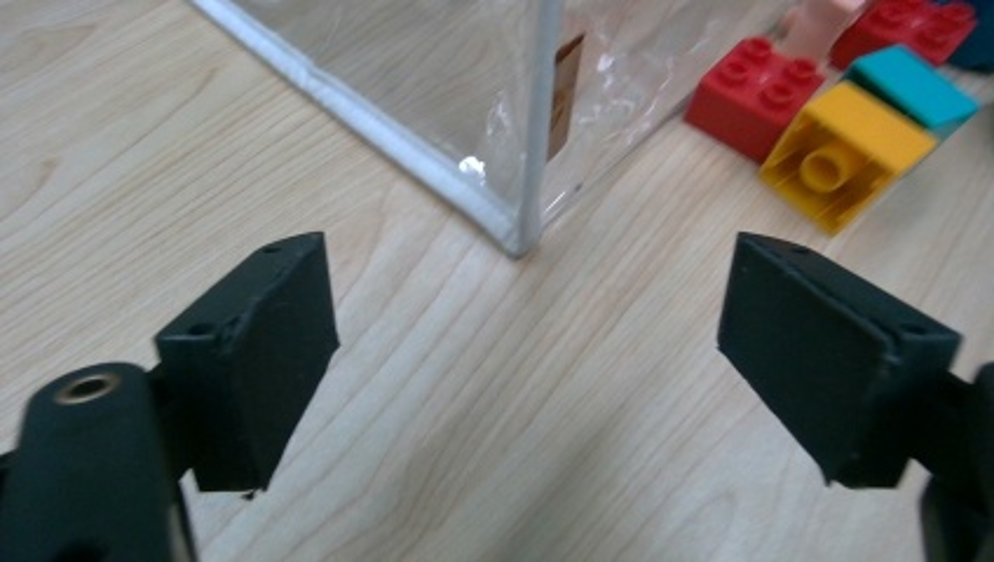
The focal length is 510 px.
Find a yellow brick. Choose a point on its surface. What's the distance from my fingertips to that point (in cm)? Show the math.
Where the fingertips would meet: pixel (519, 259), depth: about 10.8 cm
Yellow brick: pixel (849, 146), depth: about 14.8 cm
Forward = object depth - fingertip depth = 14.8 - 10.8 = 4.0 cm
Right of the fingertips: about 9.8 cm
Down from the fingertips: about -3.5 cm
Straight-line distance = sqrt(forward^2 + right^2 + down^2) = sqrt(4.0^2 + 9.8^2 + (-3.5)^2) = 11.1 cm
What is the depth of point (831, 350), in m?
0.073
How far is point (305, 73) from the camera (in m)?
0.187
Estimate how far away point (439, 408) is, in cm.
13.5
